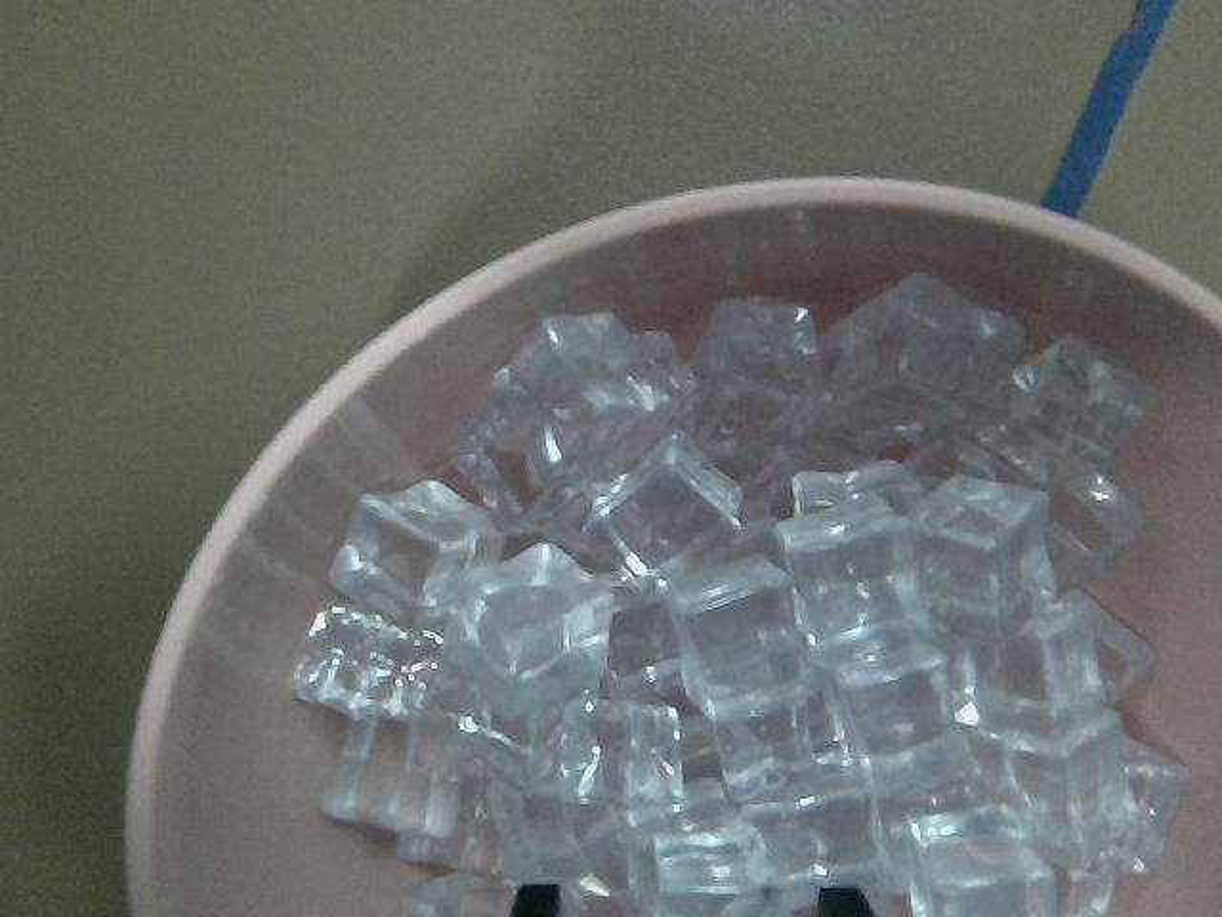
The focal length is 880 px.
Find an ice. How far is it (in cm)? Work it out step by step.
Position in the image: (413, 535)
Opposite edges: (389, 620), (446, 488)
Span in pixels = √((446 − 389)² + (620 − 488)²) = 144 px
Real span ≈ 2.7 cm
Distance from the camera = focal length × real span ÷ span in pixels = 880 × 2.7 ÷ 144 = 16.5 cm
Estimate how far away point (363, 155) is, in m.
0.208
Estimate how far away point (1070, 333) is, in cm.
14.8
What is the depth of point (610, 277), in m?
0.138
